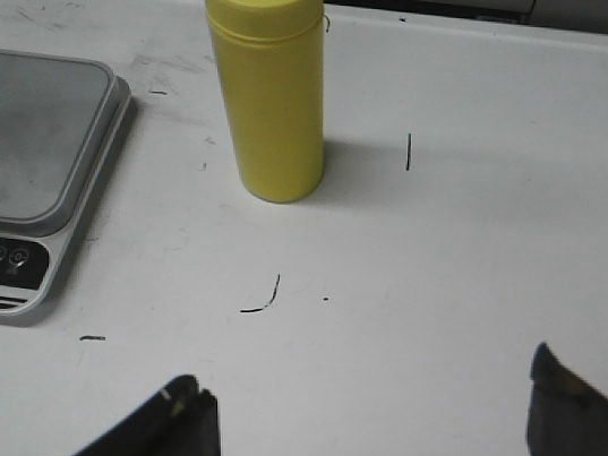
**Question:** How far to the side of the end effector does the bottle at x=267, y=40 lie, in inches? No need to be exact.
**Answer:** 2 to the left

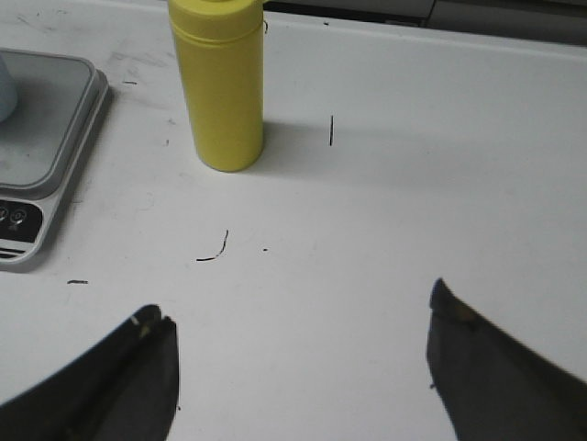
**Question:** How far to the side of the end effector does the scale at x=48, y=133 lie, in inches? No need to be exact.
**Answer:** 8 to the left

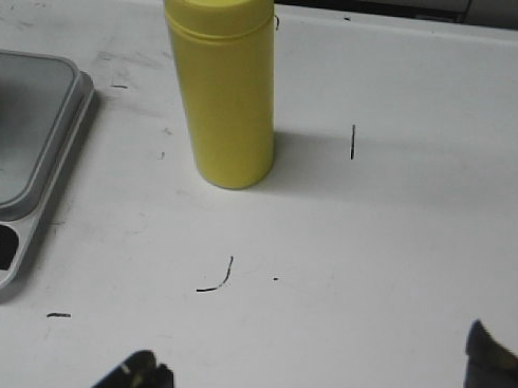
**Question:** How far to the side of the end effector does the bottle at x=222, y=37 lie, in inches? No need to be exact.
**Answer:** 2 to the left

